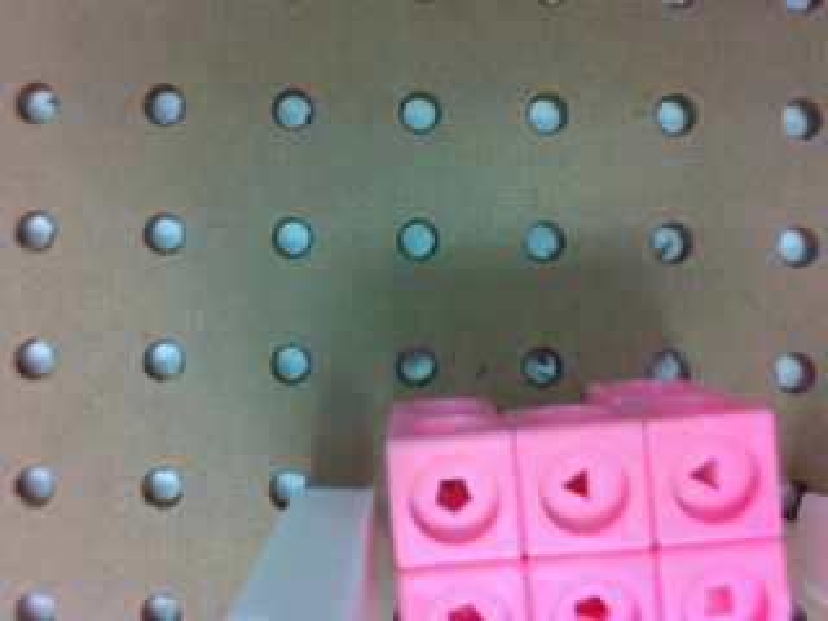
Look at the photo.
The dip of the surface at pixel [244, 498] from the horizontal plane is 0 deg.
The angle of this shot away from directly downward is 1 deg.
